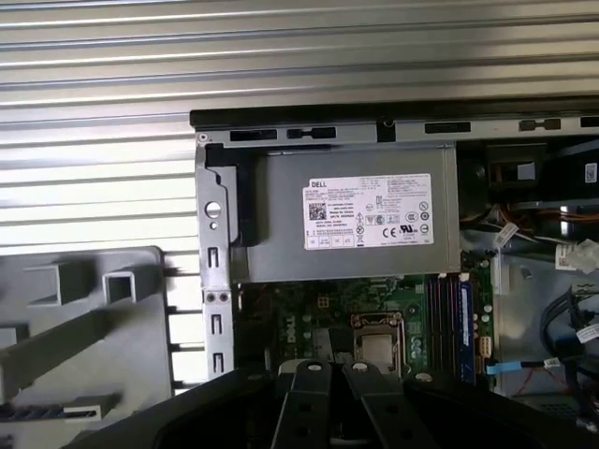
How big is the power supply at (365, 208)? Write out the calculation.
True span: about 12.1 cm
Endpoints: (257, 213), (457, 205)
Apparent span = sqrt((457 - 257)^2 + (213 - 205)^2) = 200 px
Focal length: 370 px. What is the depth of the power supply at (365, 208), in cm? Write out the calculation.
Depth = focal length * true span / apparent span = 370 * 12.1 / 200 = 22.4 cm
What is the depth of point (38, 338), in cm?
28.7
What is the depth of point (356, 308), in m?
0.368
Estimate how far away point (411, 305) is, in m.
0.369
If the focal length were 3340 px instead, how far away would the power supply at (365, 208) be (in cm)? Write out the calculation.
Depth = focal length * true span / apparent span = 3340 * 12.1 / 200 = 202.1 cm
